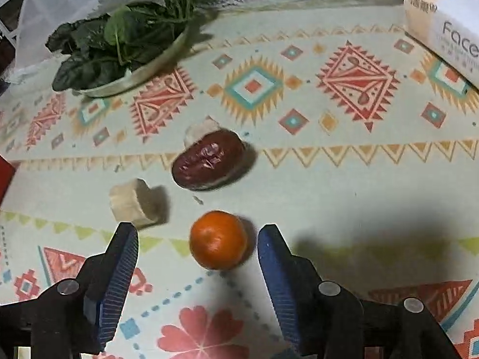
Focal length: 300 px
(1) Grasp planning: width of the red date located at x=208, y=159? Answer in cm.
Solution: 3.2 cm.
(2) How long is the red date located at x=208, y=159 physically? Answer in cm.
Solution: 5.2 cm.
(3) Tell me the distance from the camera to the red date located at x=208, y=159. Answer in cm.
Solution: 18.8 cm.
